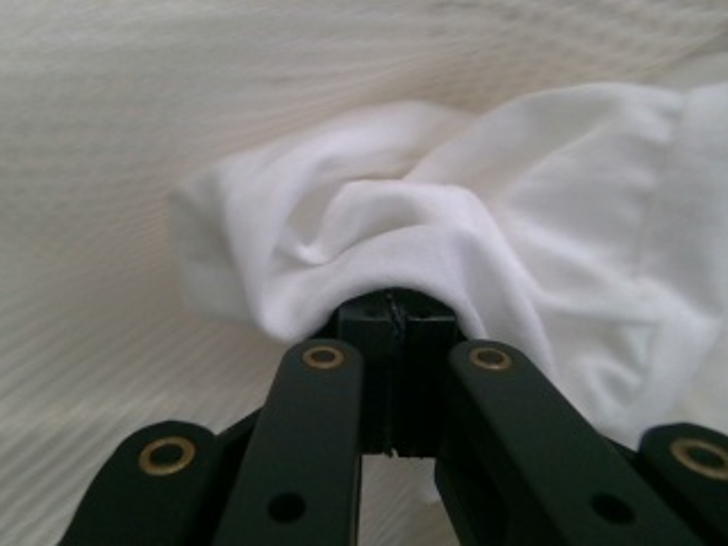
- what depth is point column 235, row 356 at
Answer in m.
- The camera is 0.185 metres from point column 235, row 356.
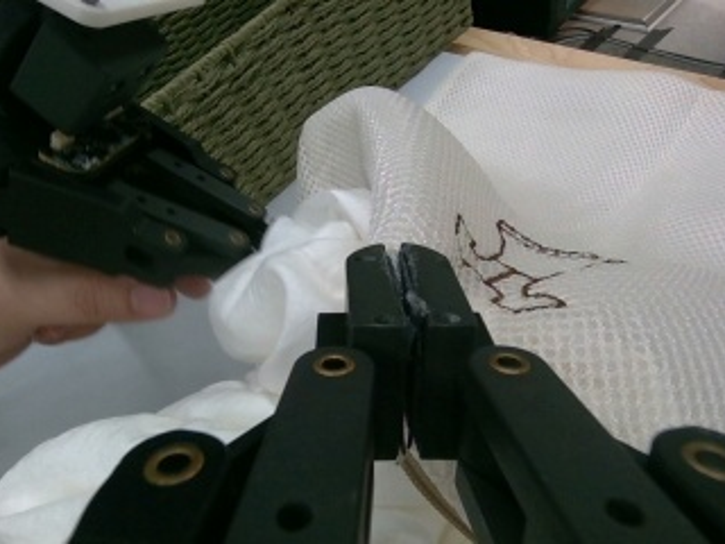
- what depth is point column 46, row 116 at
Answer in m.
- The camera is 0.142 metres from point column 46, row 116.
